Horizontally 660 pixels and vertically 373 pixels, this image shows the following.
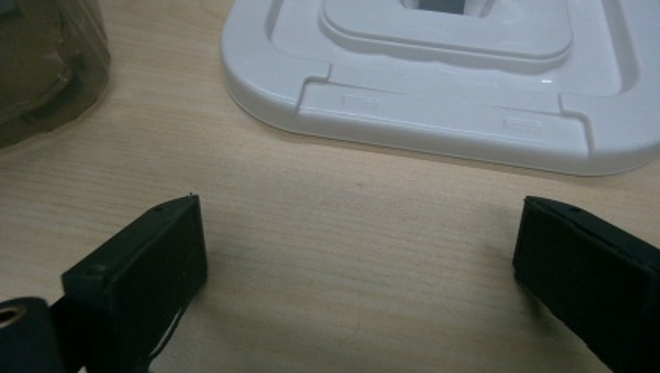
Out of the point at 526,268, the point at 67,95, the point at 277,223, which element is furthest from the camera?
the point at 67,95

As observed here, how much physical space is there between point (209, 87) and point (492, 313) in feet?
0.40

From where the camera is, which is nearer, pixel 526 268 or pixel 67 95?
pixel 526 268

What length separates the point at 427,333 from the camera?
90mm

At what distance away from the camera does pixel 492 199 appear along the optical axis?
0.11m

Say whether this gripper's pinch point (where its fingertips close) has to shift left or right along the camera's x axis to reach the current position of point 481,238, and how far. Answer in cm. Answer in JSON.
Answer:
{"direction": "right", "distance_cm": 3.7}

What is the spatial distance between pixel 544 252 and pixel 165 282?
82 mm

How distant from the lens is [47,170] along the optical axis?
0.374 feet

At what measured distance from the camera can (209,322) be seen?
3.59 inches

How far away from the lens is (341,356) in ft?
0.29

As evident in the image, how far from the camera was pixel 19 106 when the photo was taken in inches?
4.68

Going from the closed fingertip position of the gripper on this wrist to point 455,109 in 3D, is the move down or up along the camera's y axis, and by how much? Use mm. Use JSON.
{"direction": "up", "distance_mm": 32}

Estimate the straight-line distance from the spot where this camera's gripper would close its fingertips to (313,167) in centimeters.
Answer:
1.9

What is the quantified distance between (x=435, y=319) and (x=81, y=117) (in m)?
0.14

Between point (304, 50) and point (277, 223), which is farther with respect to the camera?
point (304, 50)

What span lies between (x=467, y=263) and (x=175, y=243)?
7.9 cm

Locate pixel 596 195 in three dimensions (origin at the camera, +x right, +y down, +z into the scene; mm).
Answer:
(87, 3, 109)

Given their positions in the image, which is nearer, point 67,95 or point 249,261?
point 249,261

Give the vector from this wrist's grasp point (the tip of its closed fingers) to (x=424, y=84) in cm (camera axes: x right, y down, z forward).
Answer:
(2.5, -4.3, 0.9)

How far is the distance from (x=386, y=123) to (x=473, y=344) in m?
0.07

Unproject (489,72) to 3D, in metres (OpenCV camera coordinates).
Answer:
(0.059, -0.042, 0.125)

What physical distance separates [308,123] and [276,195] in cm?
2.6

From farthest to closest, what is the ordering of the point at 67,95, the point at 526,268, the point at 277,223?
the point at 67,95 → the point at 277,223 → the point at 526,268

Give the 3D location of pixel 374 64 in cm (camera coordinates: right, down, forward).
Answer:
(1.7, -4.6, 12.8)

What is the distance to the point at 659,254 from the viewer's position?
60 millimetres

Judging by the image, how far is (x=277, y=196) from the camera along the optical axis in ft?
0.36

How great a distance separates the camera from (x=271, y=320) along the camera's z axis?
91mm
